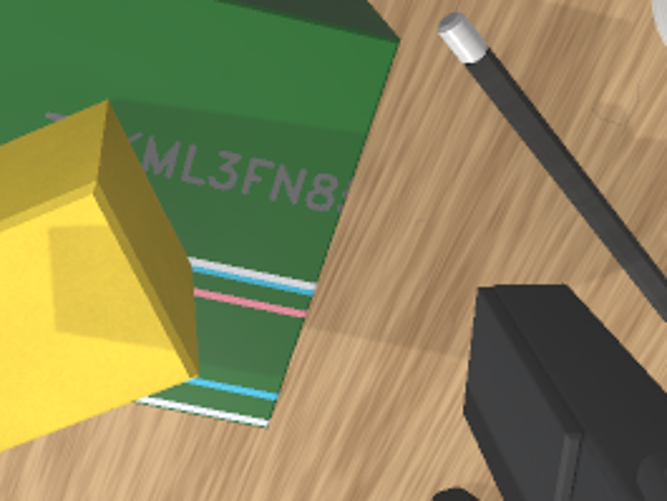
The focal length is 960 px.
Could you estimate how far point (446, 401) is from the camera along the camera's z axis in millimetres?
289

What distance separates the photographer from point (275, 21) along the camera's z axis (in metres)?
0.179

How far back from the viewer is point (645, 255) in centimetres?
27.0

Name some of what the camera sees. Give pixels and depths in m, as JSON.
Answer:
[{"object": "pencil", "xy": [565, 169], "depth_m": 0.252}, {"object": "box", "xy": [39, 44], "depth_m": 0.173}, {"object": "block", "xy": [46, 280], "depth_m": 0.152}]

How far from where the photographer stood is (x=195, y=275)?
0.664 feet

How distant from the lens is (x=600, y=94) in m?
0.251

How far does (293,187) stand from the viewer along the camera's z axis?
196 mm

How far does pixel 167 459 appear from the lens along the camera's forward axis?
0.933 feet
